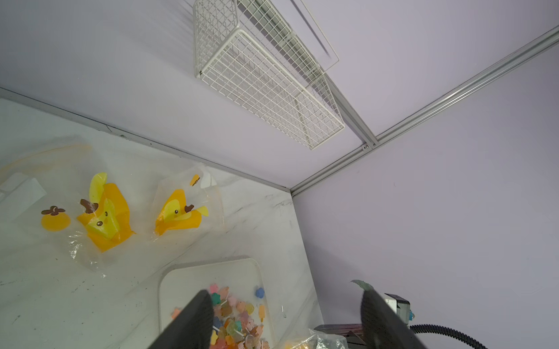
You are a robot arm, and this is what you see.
lens-to-tray at column 183, row 279 distance ... 0.467m
3D distance between the candies at column 235, row 327 and the spot at pixel column 383, row 127 ... 0.706m
d(the tray at column 183, row 279, the spot at pixel column 29, row 269) ... 0.217m
depth at the candies at column 235, row 327 ... 0.479m
the spot at pixel column 515, row 154 to the spot at pixel column 509, row 142 straight line ... 0.035m
